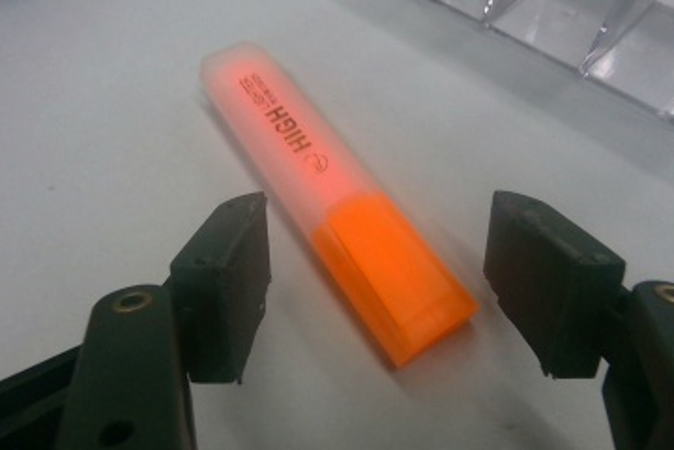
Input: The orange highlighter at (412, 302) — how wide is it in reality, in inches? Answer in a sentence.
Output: The orange highlighter at (412, 302) is approximately 0.9 inches in width.
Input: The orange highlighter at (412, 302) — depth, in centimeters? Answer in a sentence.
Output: The distance from the camera to the orange highlighter at (412, 302) is 9.5 centimeters.
